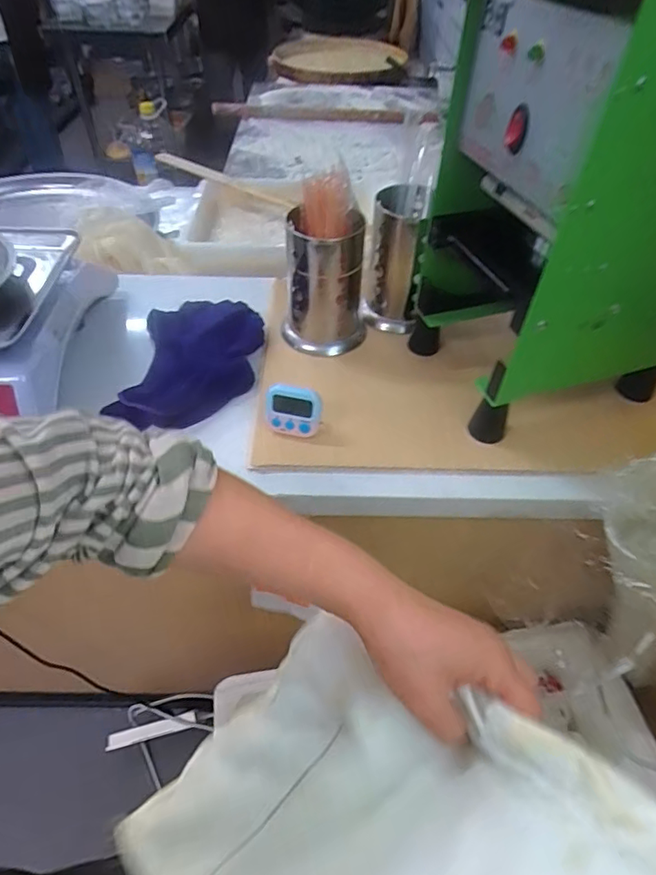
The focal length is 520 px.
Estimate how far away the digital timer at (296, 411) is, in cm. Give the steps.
Edge pixels: (264, 411), (321, 411)
Real size ≈ 6.5 cm
Size in pixels = 321 − 264 = 57 px
Distance = focal length × real size ÷ size in pixels = 520 × 6.5 ÷ 57 = 59.3 cm
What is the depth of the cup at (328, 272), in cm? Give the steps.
Edge pixels: (299, 205), (299, 351)
Real size ≈ 19.5 cm
Size in pixels = 351 − 205 = 146 px
Distance = focal length × real size ÷ size in pixels = 520 × 19.5 ÷ 146 = 69.5 cm
